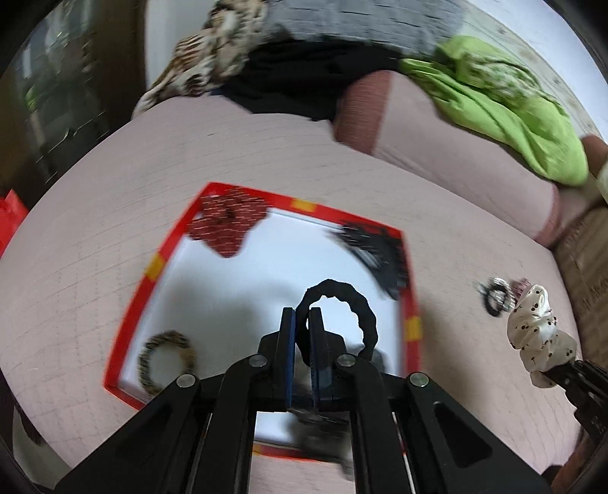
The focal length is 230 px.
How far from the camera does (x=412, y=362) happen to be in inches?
7.41

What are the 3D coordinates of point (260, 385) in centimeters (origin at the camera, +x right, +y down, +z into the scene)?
(-1.5, 4.6, 7.2)

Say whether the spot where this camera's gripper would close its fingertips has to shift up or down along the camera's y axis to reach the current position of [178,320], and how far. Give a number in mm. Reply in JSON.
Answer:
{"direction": "down", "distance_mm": 26}

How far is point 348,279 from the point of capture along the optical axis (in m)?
0.253

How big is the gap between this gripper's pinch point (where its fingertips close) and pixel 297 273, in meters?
0.116

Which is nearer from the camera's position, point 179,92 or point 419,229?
point 419,229

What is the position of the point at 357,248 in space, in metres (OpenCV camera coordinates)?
(0.064, -0.007, 0.267)

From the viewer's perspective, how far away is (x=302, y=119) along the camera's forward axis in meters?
0.491

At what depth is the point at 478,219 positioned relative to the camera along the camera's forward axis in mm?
423

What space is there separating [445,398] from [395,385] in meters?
0.020

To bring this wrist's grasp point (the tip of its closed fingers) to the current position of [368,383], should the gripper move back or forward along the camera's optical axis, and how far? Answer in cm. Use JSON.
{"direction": "back", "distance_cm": 6.4}

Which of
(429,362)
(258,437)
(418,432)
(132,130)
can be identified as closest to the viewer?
(418,432)

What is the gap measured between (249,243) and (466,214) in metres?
0.459

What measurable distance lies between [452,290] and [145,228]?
1.390 feet

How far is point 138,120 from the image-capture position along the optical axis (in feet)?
1.397

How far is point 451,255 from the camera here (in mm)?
323

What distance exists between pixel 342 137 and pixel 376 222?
0.327 m

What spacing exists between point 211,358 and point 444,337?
259 millimetres

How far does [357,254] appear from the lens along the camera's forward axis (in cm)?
27.1

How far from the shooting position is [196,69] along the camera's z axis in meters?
0.434

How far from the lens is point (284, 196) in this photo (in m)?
0.278

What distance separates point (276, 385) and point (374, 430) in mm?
38

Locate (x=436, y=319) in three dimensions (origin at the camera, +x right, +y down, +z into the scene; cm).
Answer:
(16.8, 8.1, 24.9)

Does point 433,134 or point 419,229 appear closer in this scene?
point 419,229

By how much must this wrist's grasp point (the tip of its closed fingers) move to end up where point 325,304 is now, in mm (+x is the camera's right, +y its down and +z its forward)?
(23, 16, 98)

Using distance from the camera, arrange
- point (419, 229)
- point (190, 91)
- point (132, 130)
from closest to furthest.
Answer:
point (419, 229) → point (132, 130) → point (190, 91)

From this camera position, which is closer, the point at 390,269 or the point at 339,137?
the point at 390,269
